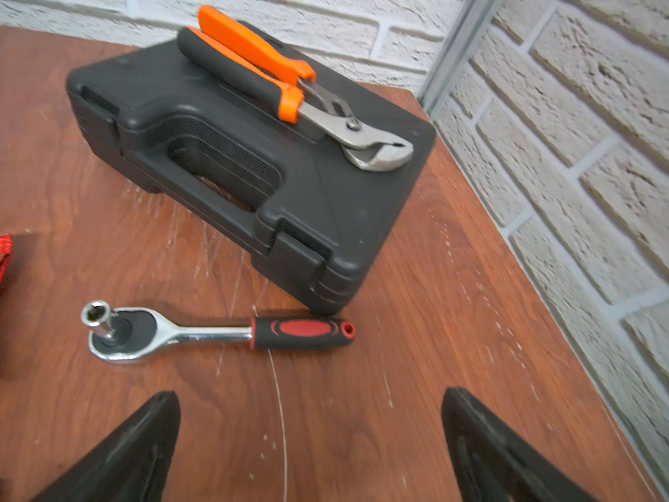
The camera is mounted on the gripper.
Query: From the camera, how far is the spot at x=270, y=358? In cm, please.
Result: about 16.7 centimetres
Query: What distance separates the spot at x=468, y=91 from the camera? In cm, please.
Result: about 42.9 centimetres
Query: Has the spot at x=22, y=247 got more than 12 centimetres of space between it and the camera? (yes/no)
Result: yes
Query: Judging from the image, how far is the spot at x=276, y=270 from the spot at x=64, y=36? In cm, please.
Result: about 36.8 centimetres
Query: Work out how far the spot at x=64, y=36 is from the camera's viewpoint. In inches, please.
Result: about 11.2 inches
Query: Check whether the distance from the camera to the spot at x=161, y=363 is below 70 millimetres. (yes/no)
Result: no
